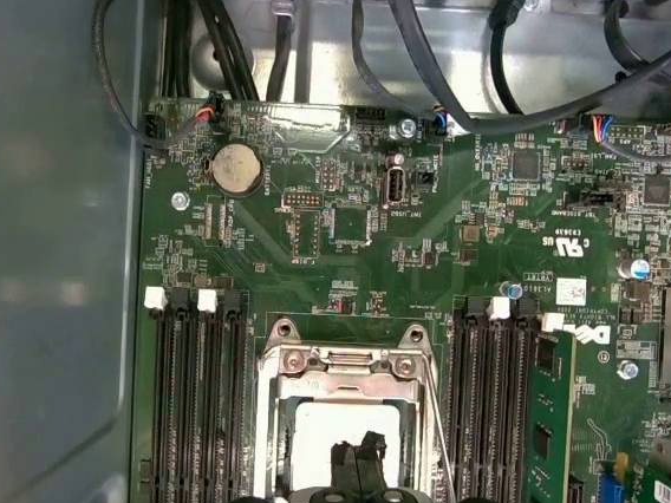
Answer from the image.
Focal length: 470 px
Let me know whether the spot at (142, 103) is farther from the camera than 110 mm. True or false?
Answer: true
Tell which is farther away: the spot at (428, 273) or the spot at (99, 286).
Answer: the spot at (428, 273)
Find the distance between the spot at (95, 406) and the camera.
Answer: 167 mm
